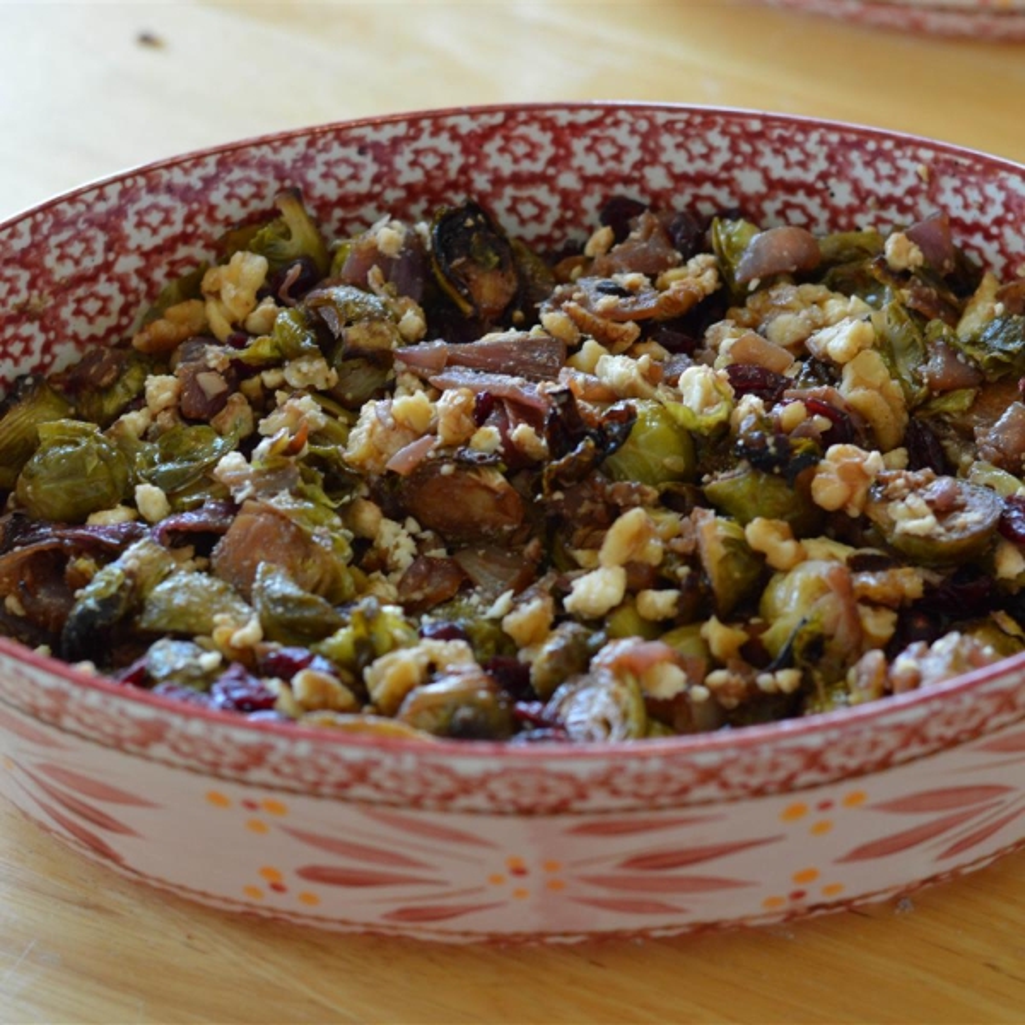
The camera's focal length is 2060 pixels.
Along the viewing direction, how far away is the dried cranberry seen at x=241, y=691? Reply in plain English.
I'd estimate 43.4 cm.
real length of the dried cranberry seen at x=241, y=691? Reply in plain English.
My estimate is 1.3 cm.
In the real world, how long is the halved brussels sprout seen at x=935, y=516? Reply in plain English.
It measures roughly 3.0 cm.
